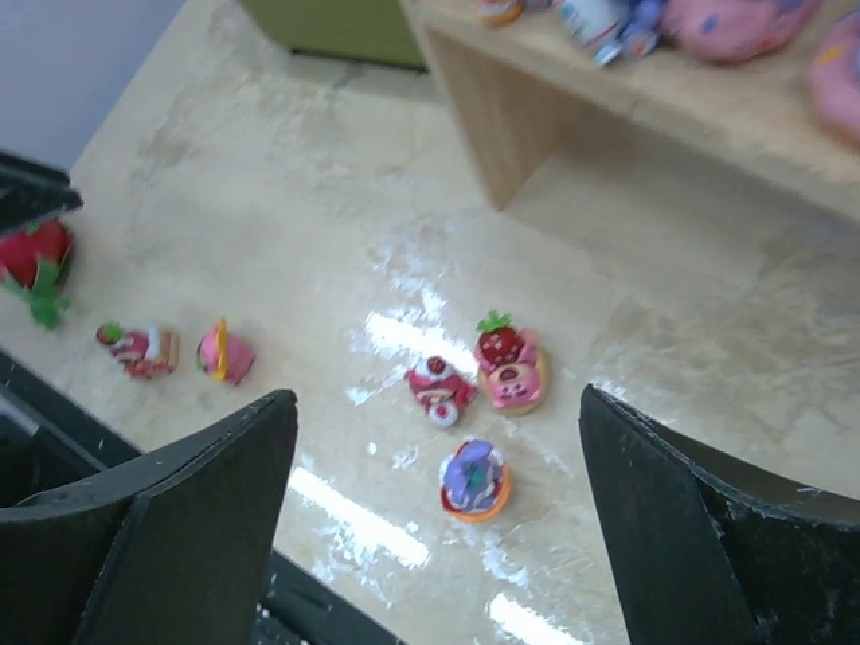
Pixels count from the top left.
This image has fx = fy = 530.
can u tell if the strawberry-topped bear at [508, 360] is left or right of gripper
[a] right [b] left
a
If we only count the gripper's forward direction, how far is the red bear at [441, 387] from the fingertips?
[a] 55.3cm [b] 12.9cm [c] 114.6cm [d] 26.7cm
b
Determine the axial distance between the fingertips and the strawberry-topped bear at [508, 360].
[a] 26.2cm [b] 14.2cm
b
